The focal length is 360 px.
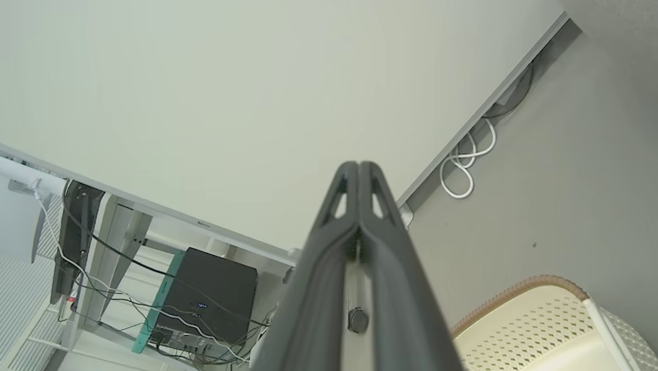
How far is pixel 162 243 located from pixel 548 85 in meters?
2.267

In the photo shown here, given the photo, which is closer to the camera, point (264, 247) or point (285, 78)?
point (285, 78)

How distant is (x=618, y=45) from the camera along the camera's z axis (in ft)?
0.927

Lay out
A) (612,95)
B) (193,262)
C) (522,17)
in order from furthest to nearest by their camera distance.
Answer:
(193,262), (522,17), (612,95)

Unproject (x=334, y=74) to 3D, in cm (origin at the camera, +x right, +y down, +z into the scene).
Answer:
(1.1, -23.1, 72.1)

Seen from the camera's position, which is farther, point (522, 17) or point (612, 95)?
point (522, 17)

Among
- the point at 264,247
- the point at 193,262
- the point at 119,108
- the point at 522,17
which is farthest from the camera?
the point at 193,262

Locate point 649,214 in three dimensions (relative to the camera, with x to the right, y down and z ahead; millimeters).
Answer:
(443, 43, 443)

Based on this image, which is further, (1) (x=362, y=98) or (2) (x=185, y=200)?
(2) (x=185, y=200)

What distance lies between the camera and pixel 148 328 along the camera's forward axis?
180.0 cm

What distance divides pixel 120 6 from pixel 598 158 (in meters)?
0.884

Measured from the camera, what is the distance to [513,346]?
19.76 inches

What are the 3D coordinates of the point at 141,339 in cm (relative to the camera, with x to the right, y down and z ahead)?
(-89.7, 73.6, 181.8)

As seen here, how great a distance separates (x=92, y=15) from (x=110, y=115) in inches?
8.59

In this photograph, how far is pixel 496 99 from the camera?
0.747 meters

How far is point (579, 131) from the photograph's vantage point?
59.0 centimetres

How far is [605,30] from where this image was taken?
0.940 ft

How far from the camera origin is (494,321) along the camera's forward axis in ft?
1.557

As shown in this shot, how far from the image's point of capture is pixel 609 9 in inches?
10.10

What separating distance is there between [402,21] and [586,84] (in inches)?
14.68

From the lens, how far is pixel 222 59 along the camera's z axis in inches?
27.77

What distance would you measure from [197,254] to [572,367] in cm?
215.0

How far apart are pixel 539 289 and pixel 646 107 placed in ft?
1.165
